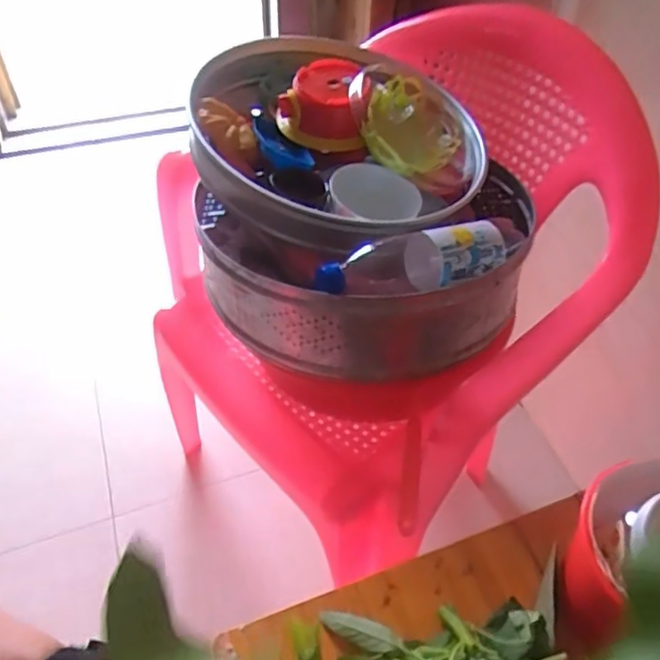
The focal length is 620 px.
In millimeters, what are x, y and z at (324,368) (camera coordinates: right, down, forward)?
(-5, 38, 640)

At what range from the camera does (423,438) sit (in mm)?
597

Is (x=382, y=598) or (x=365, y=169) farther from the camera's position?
(x=365, y=169)

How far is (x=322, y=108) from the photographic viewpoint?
0.683 m

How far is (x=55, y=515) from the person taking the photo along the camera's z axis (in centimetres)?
112.9

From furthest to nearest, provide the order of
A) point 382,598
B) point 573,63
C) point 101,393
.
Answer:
point 101,393 > point 573,63 > point 382,598

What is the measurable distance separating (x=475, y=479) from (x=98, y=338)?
31.86 inches

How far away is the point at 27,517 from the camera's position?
3.772 feet

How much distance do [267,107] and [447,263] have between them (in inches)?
14.62

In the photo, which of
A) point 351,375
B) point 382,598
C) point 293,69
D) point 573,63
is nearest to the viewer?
point 382,598

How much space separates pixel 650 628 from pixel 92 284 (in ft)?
4.408

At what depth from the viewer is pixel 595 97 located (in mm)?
696

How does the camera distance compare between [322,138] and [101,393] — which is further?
[101,393]

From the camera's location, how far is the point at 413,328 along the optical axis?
601mm

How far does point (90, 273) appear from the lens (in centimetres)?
135.1

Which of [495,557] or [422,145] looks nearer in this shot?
[495,557]

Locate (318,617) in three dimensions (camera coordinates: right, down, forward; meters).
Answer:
(-0.008, 0.217, 0.487)

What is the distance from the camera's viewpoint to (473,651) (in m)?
0.443

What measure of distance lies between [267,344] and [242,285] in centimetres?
7.3

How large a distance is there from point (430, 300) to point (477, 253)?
8.5 cm

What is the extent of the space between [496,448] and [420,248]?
0.582m

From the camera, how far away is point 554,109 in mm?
724

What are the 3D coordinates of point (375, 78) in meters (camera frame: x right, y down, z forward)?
(0.057, -0.308, 0.738)
